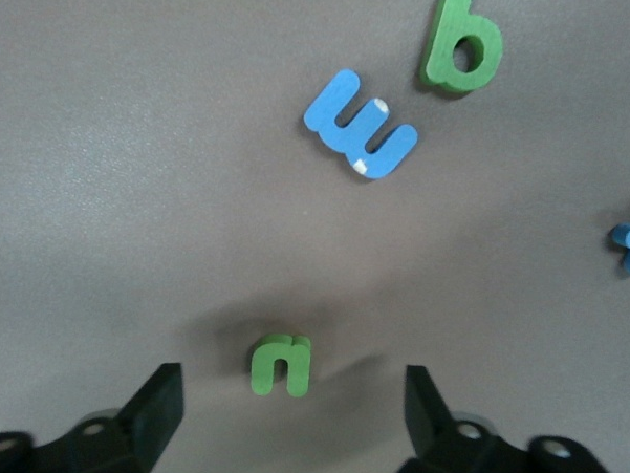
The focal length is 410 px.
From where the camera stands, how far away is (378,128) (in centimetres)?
14.7

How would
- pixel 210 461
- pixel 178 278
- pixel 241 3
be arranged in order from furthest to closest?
1. pixel 210 461
2. pixel 178 278
3. pixel 241 3

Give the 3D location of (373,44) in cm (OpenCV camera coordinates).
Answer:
(2.1, -6.7, 14.1)

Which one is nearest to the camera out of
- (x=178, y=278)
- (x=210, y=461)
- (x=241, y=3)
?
(x=241, y=3)

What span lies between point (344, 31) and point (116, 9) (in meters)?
0.078

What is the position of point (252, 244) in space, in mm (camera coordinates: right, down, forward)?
(-24, 3, 158)

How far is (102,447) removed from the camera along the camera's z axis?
0.327 feet

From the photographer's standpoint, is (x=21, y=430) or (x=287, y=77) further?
(x=21, y=430)

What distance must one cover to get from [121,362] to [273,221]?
88 millimetres

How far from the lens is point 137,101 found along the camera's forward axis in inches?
5.72

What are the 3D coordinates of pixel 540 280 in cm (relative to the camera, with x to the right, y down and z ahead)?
(9.1, 1.8, 16.1)

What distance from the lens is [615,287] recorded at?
0.533 feet

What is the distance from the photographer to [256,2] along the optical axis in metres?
0.138

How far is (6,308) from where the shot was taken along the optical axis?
16.4 centimetres

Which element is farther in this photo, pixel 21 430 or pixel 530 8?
pixel 21 430

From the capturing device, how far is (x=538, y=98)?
145 mm

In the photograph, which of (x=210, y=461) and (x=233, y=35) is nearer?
(x=233, y=35)

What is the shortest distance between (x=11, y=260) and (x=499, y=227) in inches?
7.52

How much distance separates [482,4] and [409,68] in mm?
32

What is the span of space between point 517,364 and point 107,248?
0.174 meters

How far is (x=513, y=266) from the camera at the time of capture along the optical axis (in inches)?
6.30

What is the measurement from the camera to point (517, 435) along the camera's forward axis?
179 mm

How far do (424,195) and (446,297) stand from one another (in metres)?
0.043
